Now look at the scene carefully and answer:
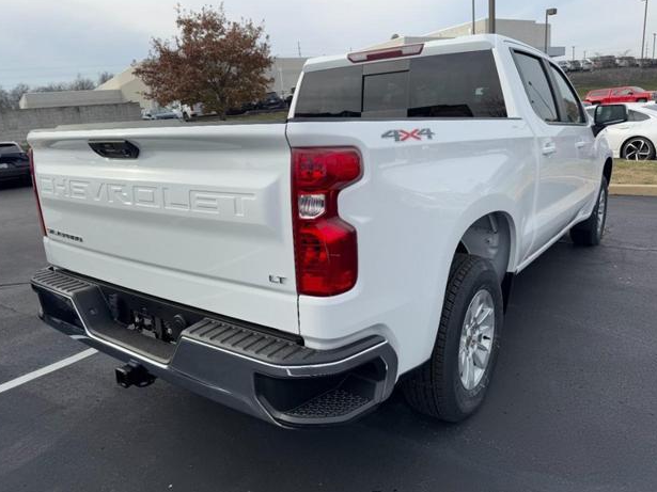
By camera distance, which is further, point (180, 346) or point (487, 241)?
point (487, 241)

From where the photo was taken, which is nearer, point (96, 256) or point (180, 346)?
point (180, 346)

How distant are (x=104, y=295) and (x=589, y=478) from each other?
2536mm

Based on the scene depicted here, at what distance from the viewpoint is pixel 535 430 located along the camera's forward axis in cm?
291

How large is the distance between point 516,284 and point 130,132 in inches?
155

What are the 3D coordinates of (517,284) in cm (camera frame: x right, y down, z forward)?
(180, 36, 523)

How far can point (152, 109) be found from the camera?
53012 millimetres

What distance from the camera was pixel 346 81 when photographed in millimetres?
4396

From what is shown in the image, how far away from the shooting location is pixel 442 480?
257cm

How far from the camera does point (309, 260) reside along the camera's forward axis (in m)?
1.99

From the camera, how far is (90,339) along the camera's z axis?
9.13 ft

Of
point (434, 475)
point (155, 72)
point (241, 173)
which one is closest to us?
point (241, 173)

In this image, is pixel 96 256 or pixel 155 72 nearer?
pixel 96 256

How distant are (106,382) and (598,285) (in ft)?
13.9

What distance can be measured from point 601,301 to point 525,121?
201cm

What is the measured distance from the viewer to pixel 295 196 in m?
1.96

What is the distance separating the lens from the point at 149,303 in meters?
2.65

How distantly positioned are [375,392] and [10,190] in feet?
56.0

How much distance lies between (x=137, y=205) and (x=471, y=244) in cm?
199

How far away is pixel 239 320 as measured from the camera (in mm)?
2268

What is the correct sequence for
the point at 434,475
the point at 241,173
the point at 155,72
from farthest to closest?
the point at 155,72 > the point at 434,475 > the point at 241,173

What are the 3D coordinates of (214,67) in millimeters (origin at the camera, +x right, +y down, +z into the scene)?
(-4928, -7693, 23683)

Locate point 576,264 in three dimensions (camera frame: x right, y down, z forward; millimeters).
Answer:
(2575, 188, 5727)
